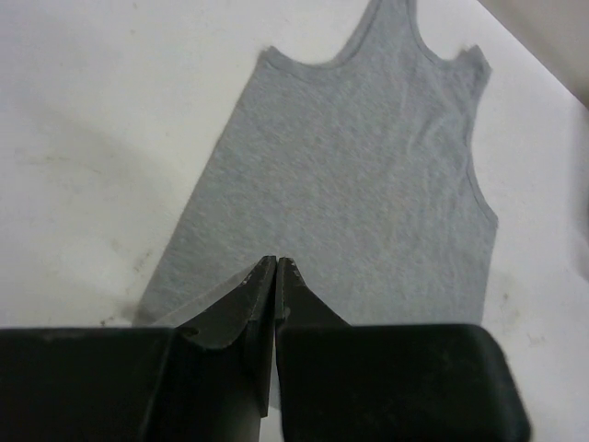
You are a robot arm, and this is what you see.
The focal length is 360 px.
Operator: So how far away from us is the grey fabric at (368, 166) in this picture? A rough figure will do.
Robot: 380 mm.
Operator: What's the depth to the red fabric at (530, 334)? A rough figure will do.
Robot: I don't see any red fabric in this image.
